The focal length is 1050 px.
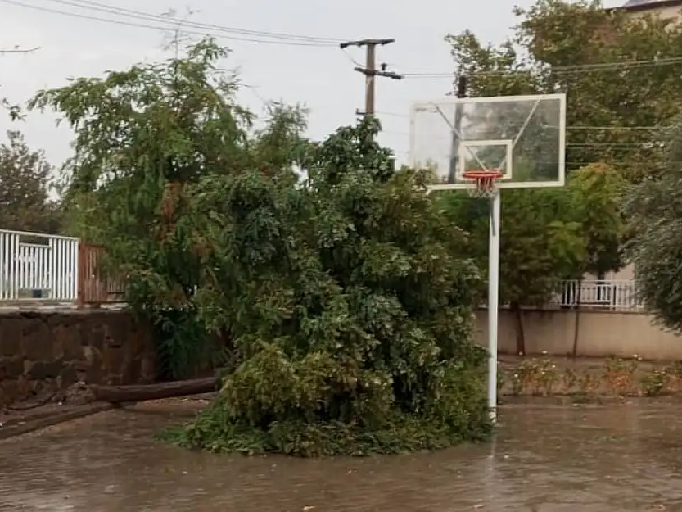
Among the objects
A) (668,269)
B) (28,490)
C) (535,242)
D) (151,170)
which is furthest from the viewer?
(535,242)

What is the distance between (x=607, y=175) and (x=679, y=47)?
9.58 metres

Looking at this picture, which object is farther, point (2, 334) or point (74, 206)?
point (74, 206)

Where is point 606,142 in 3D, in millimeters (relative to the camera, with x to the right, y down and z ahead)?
(9261, -3975, 37082)

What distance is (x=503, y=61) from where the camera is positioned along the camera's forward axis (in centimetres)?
3896

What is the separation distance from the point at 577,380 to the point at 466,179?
4960 millimetres

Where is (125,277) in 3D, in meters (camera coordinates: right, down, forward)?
(-3.35, 0.33, 16.29)

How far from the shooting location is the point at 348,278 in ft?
37.5

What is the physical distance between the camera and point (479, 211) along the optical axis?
27.5 meters

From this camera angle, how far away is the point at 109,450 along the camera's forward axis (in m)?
11.1

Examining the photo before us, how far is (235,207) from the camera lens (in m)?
11.2

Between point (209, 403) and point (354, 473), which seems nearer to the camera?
point (354, 473)

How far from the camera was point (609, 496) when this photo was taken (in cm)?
869

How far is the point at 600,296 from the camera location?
31805 millimetres

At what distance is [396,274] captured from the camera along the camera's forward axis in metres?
11.0

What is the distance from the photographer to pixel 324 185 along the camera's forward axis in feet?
39.0

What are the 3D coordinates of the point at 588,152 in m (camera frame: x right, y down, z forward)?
(8.69, -3.63, 37.32)

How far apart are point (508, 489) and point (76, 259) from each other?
8.39m

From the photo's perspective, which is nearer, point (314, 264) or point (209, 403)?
point (314, 264)

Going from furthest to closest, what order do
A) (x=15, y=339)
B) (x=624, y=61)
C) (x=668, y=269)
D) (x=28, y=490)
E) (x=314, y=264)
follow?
(x=624, y=61) > (x=668, y=269) > (x=15, y=339) > (x=314, y=264) > (x=28, y=490)

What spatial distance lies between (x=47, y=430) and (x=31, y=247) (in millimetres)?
2661

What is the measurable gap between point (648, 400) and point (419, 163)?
5809mm

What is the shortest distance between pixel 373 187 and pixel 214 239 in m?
3.61
